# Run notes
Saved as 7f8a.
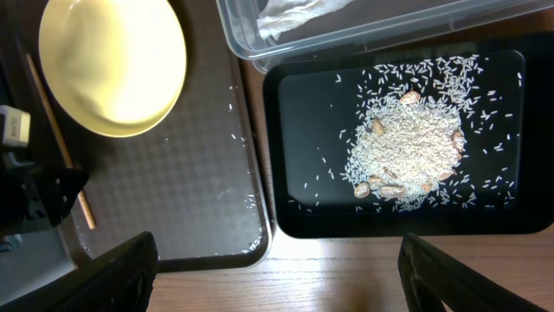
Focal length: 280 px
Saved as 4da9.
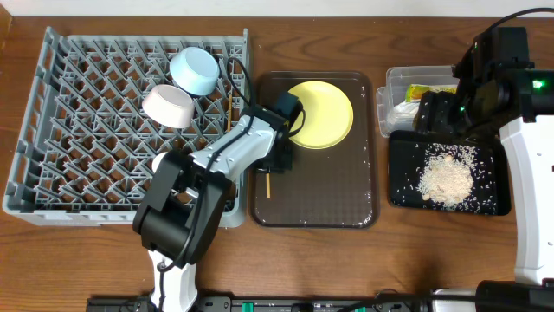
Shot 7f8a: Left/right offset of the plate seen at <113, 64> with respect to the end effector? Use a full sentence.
With respect to the gripper tips, the lateral displacement of the plate seen at <113, 64> is 19.7 cm left.

